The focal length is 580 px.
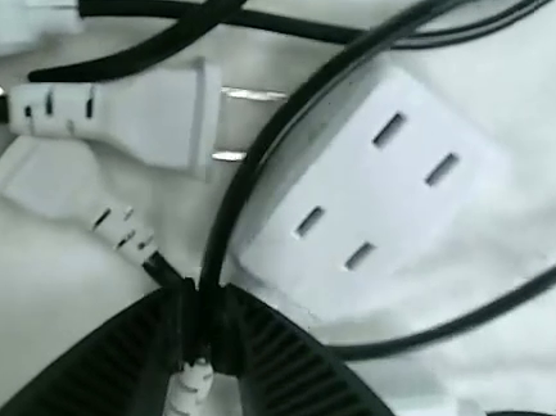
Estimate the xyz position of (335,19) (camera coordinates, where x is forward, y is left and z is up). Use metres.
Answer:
(0.120, -0.011, 0.038)

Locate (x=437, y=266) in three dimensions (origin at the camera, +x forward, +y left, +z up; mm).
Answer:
(139, -37, -14)

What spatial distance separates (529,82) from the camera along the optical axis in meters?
0.125

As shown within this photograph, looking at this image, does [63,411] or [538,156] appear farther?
[538,156]

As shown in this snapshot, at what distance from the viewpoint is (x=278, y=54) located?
122 millimetres

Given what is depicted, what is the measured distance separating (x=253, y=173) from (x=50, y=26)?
49 mm

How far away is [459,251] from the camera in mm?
138

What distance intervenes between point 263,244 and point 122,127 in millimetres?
38

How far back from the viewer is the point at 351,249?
125mm

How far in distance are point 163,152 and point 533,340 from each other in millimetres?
99

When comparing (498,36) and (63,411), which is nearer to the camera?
(63,411)

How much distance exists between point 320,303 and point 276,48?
56 mm

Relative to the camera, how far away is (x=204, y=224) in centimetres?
13.4

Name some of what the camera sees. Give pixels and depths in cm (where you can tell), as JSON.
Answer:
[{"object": "white outlet block", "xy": [367, 193], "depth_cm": 12.0}, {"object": "white two-prong plug", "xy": [125, 116], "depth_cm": 11.5}, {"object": "black cord", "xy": [239, 193]}, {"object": "white ribbed sleeve", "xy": [189, 403], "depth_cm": 13.0}]

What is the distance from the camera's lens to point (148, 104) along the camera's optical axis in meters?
0.115

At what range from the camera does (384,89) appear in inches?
4.43

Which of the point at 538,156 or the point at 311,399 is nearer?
the point at 311,399

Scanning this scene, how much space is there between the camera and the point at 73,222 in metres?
0.131
